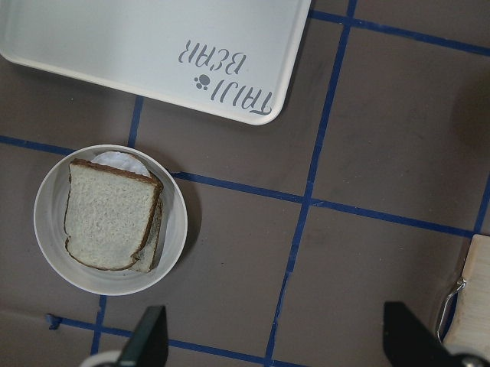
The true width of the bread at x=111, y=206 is 0.107 m.
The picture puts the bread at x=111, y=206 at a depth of 0.440 m.
